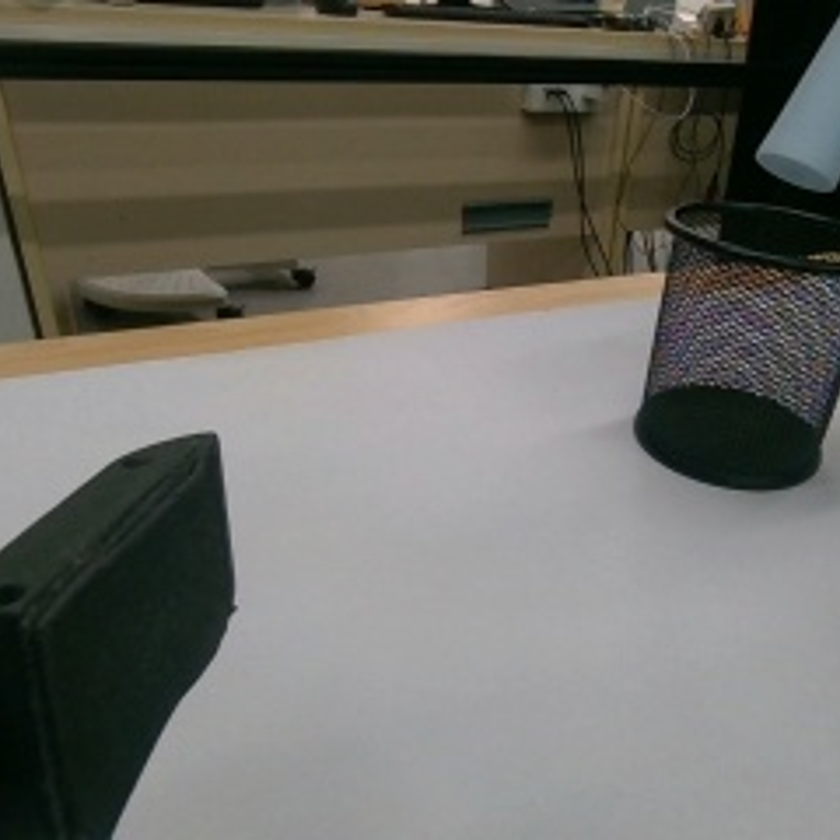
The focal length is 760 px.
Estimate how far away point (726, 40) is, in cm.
161.0
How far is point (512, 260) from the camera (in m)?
1.91
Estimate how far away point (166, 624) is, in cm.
7.8
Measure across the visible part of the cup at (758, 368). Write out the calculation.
Actual size ≈ 12.6 cm
Edges: (740, 488), (783, 208)
Size in pixels = √((783 - 740)² + (488 - 208)²) = 283 px
